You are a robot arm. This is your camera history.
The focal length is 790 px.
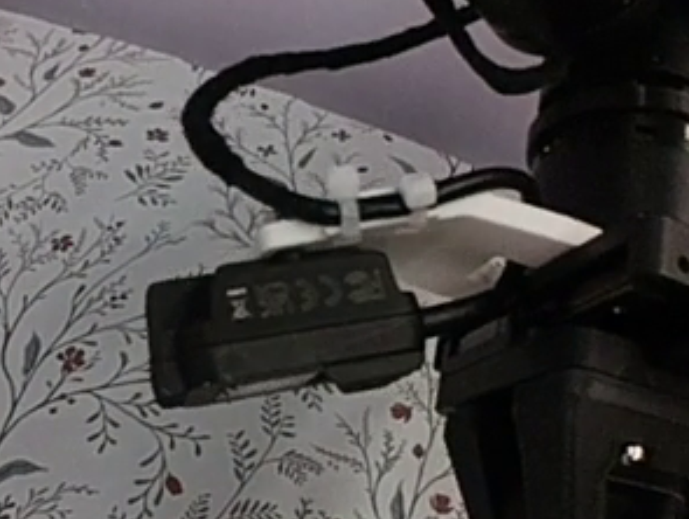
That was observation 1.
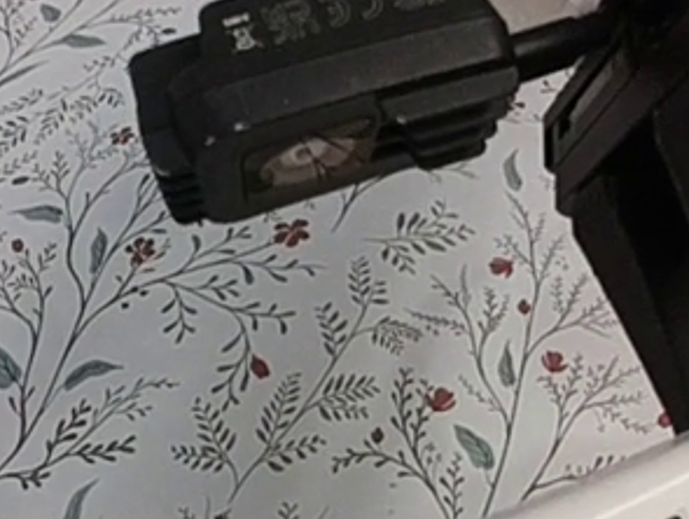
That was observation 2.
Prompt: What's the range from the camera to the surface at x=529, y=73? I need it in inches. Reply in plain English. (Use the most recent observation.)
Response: 4.9 inches from the camera.

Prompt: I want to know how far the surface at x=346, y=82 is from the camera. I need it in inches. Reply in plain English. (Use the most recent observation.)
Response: The camera is 4.0 inches from the surface at x=346, y=82.

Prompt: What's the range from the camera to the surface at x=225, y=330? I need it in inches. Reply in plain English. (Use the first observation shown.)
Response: Approximately 5.6 inches.

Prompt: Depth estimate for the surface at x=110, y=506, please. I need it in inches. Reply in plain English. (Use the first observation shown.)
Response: Looks like 13.6 inches.

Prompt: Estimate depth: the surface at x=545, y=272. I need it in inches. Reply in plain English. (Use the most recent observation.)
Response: Around 15.0 inches.

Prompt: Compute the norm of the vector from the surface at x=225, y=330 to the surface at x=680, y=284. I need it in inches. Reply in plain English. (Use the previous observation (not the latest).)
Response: ~3.3 inches

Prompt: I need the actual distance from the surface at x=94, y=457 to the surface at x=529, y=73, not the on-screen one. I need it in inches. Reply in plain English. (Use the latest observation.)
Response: Around 10.2 inches, point to point.

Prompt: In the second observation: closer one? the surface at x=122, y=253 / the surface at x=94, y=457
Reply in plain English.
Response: The surface at x=94, y=457, by the look of it.

